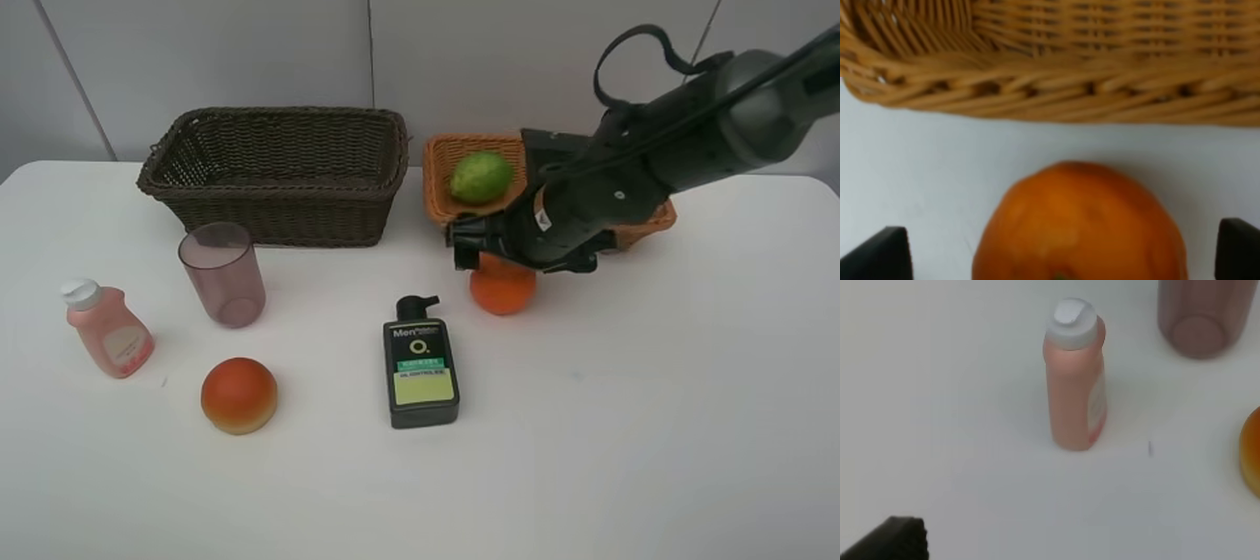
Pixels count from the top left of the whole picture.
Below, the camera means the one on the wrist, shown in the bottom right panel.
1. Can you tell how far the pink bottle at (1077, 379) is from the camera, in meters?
0.352
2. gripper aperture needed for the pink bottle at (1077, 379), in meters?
0.035
